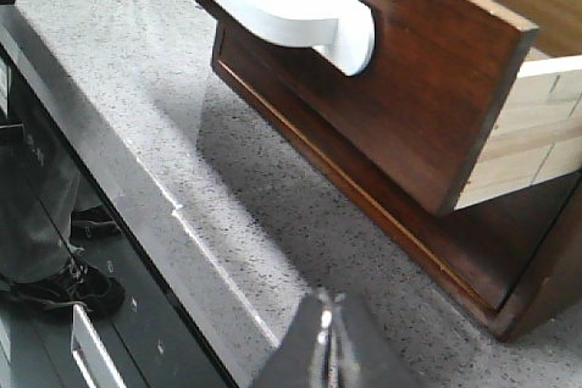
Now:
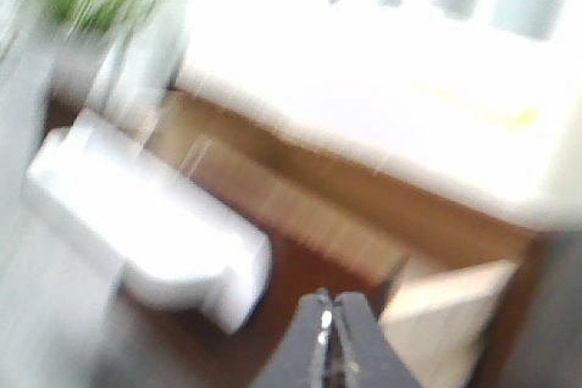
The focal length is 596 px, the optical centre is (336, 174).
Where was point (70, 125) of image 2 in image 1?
out of view
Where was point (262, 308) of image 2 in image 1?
[379, 57]
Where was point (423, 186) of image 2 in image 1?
out of view
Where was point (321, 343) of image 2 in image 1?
on the gripper
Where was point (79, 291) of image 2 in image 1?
[179, 50]
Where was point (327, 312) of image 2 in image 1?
on the gripper
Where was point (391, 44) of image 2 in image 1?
out of view
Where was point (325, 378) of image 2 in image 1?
on the gripper
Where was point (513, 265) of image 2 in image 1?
out of view
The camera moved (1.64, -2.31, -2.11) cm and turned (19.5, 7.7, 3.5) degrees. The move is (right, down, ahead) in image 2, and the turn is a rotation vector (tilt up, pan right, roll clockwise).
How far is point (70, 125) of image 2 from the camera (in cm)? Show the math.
In image 1: out of view, so can't triangulate
Estimated depth ≈ 39.4 cm
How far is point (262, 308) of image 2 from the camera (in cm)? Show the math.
In image 1: (379, 57)
Lens distortion: small
With the camera's turn undone = (379, 57) rotated by (-19.5, -7.7, -3.5) degrees = (297, 262)
Shift in y = 262 - 308 = -46 px
Pixels from centre = 262 - 174 = 88 px
Depth = (focal length · move down - pixels from centre · move ahead) / shift = (596 · (-2.31) - 88 · (-2.11)) / (-46) = (-1376.76 - (-185.68)) / (-46) = -1191.08 / (-46) = 25.9 cm
